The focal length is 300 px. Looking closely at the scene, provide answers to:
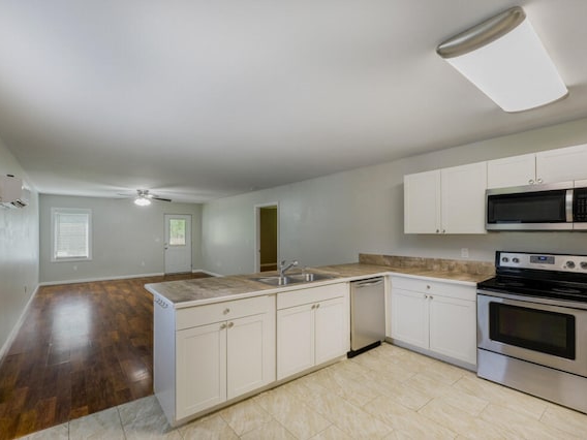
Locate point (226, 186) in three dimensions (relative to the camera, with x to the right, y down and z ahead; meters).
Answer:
(-1.41, -0.71, 6.32)

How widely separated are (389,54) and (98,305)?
6.22 m

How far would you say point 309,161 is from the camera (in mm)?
4179

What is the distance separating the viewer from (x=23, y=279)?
4908 mm

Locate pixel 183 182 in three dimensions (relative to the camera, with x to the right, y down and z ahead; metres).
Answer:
(-2.12, -0.73, 5.75)

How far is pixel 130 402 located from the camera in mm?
2390

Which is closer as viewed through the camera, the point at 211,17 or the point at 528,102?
the point at 211,17

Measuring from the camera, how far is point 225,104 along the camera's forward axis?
233 cm

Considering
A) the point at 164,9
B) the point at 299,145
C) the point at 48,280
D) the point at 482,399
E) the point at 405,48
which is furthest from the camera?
the point at 48,280

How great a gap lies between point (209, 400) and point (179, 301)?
778 millimetres

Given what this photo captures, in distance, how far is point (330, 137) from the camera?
3158 millimetres

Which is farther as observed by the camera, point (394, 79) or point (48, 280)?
point (48, 280)

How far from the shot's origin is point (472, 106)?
2.39 m

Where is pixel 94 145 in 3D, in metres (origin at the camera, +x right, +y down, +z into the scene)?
(-2.24, -0.84, 3.36)

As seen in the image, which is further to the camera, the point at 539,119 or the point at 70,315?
the point at 70,315

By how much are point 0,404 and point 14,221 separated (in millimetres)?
2659

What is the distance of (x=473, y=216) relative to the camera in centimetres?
303

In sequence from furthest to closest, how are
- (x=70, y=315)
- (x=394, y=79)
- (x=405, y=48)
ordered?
1. (x=70, y=315)
2. (x=394, y=79)
3. (x=405, y=48)

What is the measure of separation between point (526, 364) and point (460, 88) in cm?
226

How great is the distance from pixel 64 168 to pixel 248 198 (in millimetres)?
3706

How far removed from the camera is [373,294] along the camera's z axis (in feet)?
10.9

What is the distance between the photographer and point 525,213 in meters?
2.68

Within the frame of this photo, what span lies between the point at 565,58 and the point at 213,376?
3028 millimetres
